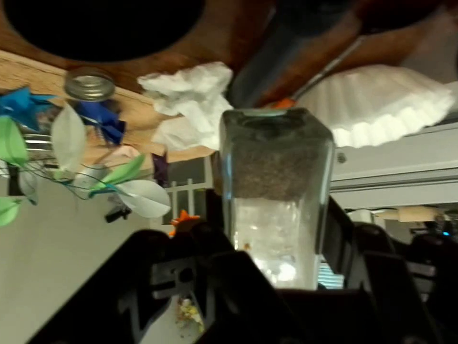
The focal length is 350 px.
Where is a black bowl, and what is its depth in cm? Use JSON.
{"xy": [88, 30], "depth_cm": 19.6}
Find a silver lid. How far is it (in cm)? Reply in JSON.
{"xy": [88, 85], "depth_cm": 31.5}
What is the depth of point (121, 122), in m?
0.371
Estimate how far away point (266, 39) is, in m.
0.221
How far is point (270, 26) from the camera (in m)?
0.213
